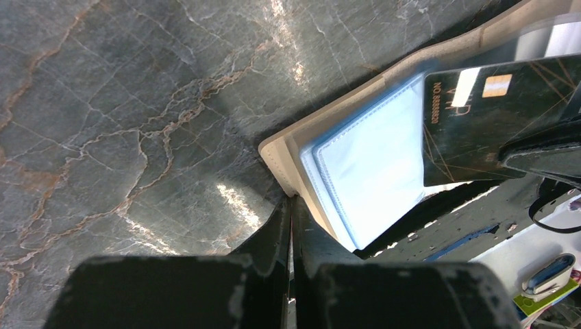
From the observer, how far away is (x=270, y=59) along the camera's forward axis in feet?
0.335

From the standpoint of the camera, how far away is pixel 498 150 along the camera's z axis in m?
0.145

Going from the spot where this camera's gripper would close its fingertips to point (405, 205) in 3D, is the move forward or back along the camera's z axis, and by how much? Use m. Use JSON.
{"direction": "forward", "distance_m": 0.024}

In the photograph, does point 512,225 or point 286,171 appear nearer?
point 286,171

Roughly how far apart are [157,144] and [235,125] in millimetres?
29

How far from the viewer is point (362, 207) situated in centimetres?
15.5

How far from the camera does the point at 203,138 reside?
111mm

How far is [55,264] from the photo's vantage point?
12.3cm

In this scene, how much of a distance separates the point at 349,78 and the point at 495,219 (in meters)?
0.229

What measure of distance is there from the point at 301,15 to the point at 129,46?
0.053 metres

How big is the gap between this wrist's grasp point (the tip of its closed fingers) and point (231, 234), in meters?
0.035

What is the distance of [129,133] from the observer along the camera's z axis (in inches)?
3.94

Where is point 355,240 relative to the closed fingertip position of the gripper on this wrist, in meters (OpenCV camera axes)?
(0.037, 0.025, 0.020)

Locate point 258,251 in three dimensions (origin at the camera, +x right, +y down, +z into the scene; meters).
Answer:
(-0.010, 0.023, 0.080)

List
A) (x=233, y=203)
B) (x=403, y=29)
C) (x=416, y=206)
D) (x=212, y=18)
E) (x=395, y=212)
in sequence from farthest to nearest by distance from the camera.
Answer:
1. (x=416, y=206)
2. (x=395, y=212)
3. (x=233, y=203)
4. (x=403, y=29)
5. (x=212, y=18)

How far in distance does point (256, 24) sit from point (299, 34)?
0.015 metres

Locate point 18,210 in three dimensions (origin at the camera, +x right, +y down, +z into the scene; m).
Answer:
(-0.097, 0.016, 0.103)

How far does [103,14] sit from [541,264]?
0.579m

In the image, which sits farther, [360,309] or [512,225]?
[512,225]

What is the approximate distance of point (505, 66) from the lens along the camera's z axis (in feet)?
0.368

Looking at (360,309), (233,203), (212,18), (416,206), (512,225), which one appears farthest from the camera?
(512,225)

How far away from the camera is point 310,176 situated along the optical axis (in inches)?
5.13

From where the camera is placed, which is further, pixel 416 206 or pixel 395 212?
pixel 416 206

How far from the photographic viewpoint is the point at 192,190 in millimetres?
124

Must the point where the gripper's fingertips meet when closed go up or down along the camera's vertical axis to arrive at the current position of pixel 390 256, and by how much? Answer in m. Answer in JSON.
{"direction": "down", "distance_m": 0.054}

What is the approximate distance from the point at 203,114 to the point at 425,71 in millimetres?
92

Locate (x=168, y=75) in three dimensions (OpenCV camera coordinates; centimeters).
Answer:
(-4.0, -2.9, 9.3)
